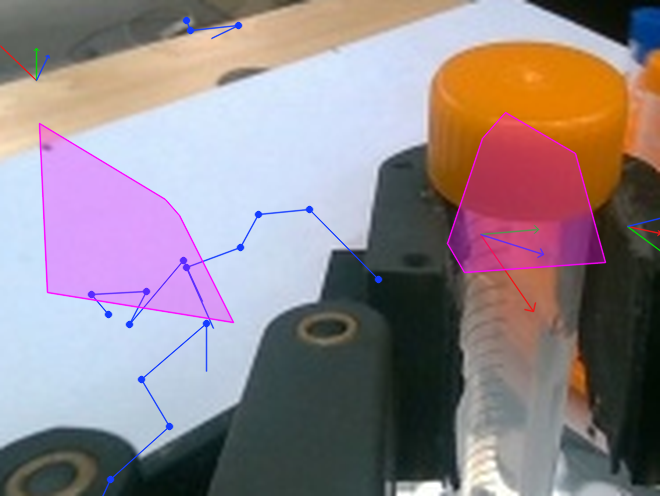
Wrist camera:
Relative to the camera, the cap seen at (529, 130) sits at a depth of 7.8 cm.
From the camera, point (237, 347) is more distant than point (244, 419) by 24.6 cm.
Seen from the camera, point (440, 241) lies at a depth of 8.4 cm.
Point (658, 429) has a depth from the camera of 8.1 cm.
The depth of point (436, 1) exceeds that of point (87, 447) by 57.7 cm.
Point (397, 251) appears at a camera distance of 8.3 cm.
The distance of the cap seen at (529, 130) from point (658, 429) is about 3.5 cm.
